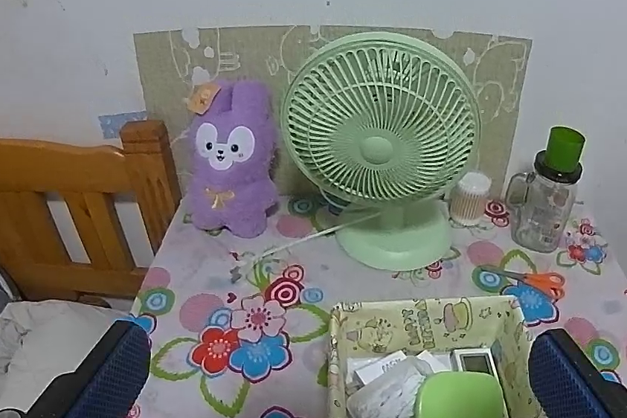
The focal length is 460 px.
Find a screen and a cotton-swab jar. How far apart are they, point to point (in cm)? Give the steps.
Screen: pixel (477, 360), depth ≈ 46.3 cm
Cotton-swab jar: pixel (471, 199), depth ≈ 67.2 cm
Offset in the image plane ≈ 18.1 cm
Depth offset = 67.2 - 46.3 = 20.9 cm
Straight-line distance = √(offset in the image plane² + depth offset²) = √(18.1² + 20.9²) = 27.6 cm
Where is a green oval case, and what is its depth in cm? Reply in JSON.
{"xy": [462, 403], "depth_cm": 38.2}
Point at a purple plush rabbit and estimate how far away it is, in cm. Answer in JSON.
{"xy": [230, 166], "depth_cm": 62.7}
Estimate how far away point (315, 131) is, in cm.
47.9
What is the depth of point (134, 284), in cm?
84.9
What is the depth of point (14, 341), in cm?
60.4
